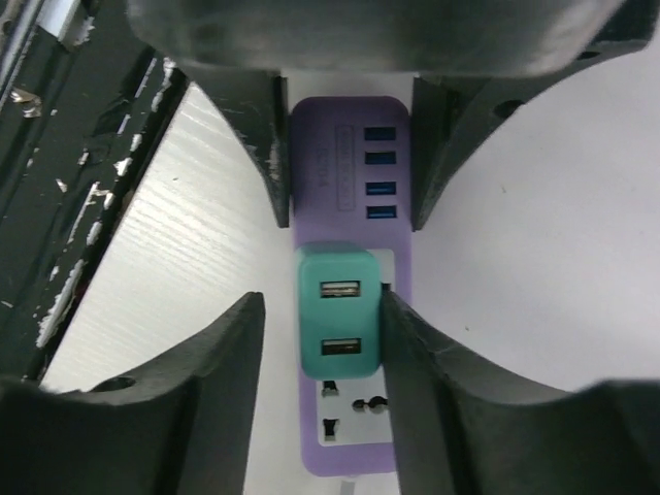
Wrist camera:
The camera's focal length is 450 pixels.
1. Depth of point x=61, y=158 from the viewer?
0.197 m
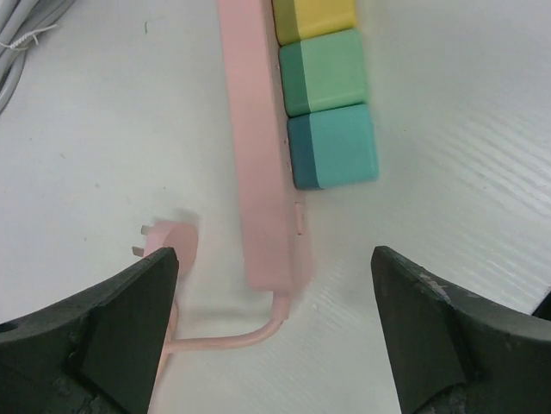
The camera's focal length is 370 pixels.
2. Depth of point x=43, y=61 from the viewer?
0.308 m
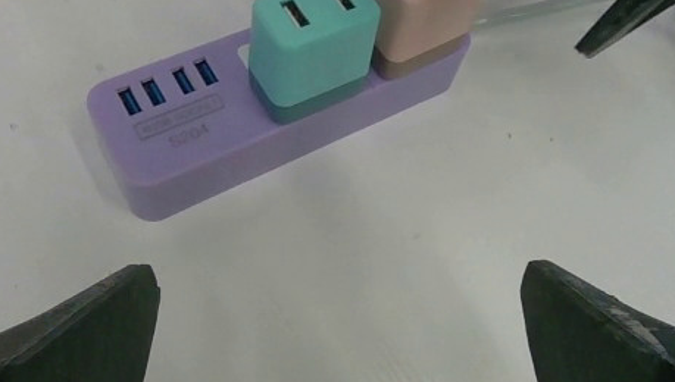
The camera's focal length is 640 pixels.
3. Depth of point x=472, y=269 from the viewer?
0.262 m
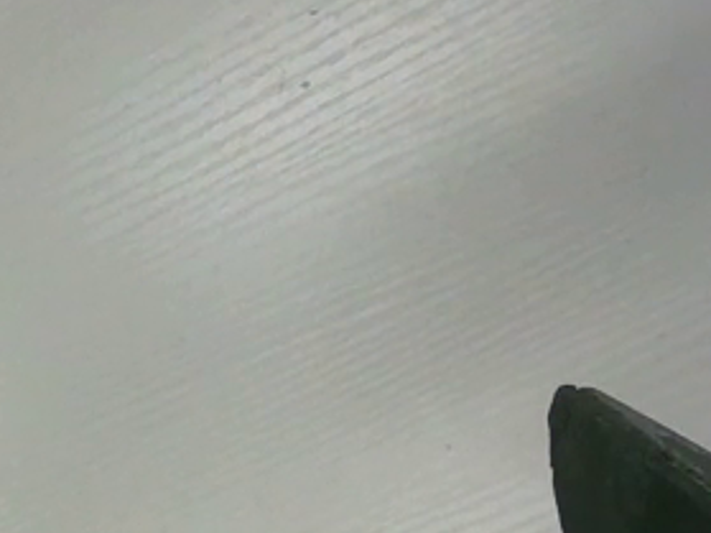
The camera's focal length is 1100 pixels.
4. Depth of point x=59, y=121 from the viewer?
0.345 m
